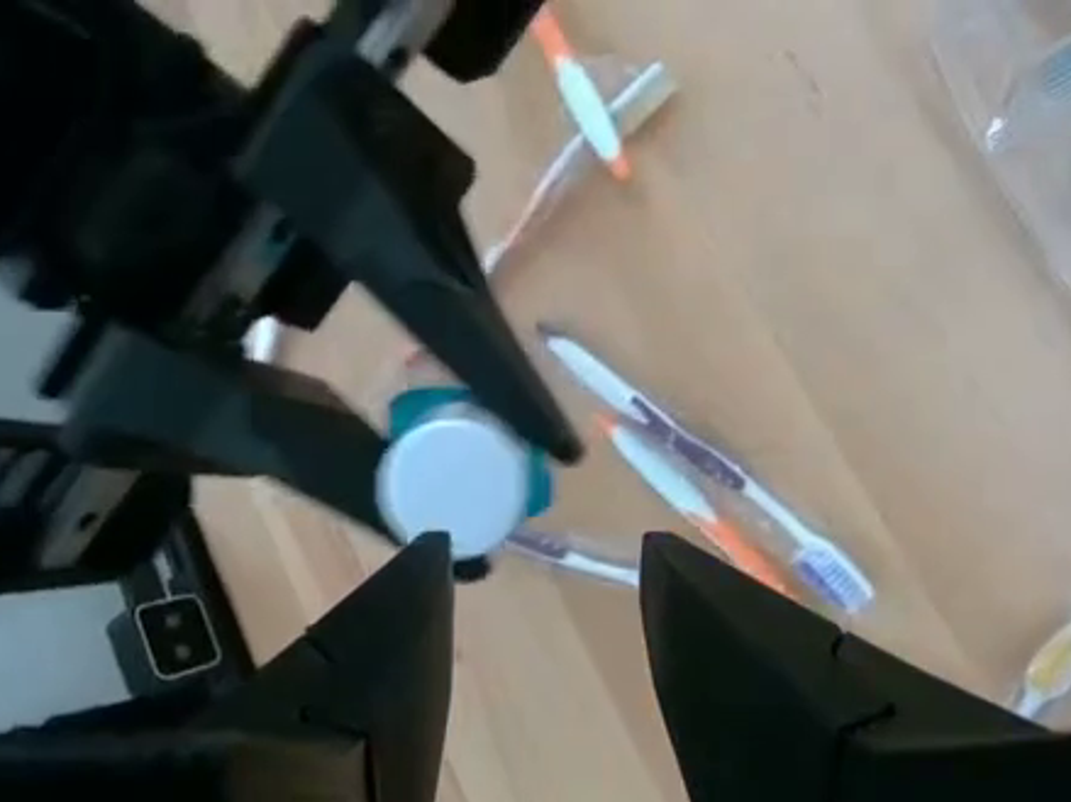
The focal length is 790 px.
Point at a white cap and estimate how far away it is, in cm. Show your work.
Pixel: (454, 464)
Opposite edges: (378, 472), (527, 497)
Size in pixels = sqrt((527 - 378)^2 + (497 - 472)^2) = 151 px
Physical size: about 2.4 cm
Distance = focal length * physical size / size in pixels = 790 * 2.4 / 151 = 12.6 cm
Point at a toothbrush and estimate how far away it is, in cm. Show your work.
Pixel: (823, 564)
Opposite edges: (558, 330), (864, 603)
Size in pixels = sqrt((864 - 558)^2 + (603 - 330)^2) = 410 px
Physical size: about 17.6 cm
Distance = focal length * physical size / size in pixels = 790 * 17.6 / 410 = 33.9 cm
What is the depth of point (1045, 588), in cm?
29.4
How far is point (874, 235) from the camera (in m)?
0.320
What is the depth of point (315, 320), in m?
0.188
